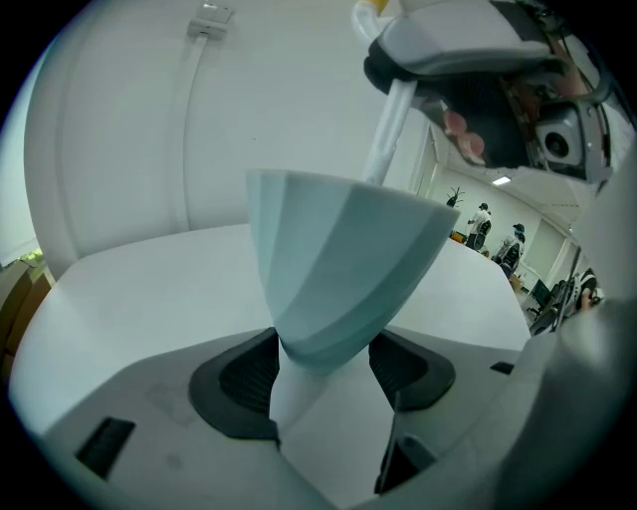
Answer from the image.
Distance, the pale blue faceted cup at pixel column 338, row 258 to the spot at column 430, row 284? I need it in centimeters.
Approx. 24.8cm.

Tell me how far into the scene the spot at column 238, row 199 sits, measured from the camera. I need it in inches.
Approx. 13.2in.

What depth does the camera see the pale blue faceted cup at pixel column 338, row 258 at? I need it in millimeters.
Approx. 37mm.

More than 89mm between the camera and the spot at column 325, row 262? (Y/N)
N.

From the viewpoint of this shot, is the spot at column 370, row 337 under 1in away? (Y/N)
N.

